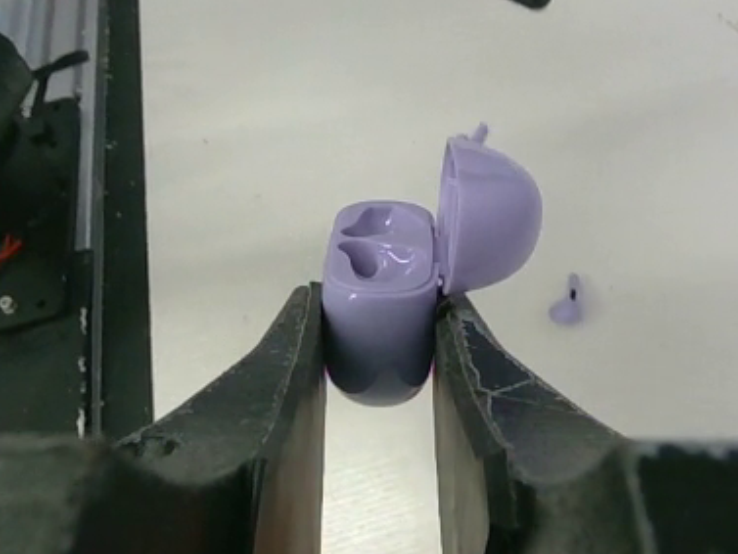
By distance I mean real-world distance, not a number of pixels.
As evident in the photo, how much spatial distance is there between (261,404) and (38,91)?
57.8 centimetres

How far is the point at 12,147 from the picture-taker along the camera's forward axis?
0.47m

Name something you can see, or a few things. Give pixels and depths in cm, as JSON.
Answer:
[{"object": "lilac charging case", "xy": [394, 280], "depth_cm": 12.9}]

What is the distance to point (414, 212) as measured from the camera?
146 millimetres

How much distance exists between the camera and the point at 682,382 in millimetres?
393

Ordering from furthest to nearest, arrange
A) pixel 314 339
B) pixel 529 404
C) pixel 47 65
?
1. pixel 47 65
2. pixel 314 339
3. pixel 529 404

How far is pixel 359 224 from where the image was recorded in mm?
146

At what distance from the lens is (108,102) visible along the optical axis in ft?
1.94

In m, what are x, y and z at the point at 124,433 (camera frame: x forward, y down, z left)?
(0.441, 0.087, 0.137)

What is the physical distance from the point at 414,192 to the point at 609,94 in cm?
14.9

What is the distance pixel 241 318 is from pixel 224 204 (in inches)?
3.58

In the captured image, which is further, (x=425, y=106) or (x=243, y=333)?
(x=425, y=106)

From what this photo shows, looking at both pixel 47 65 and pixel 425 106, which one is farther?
pixel 47 65

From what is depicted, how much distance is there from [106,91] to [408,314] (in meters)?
0.54

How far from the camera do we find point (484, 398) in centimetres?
9.1

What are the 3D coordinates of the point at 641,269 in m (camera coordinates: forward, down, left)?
(0.430, -0.005, -0.155)

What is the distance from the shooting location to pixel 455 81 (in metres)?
0.53

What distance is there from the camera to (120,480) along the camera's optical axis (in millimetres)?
37
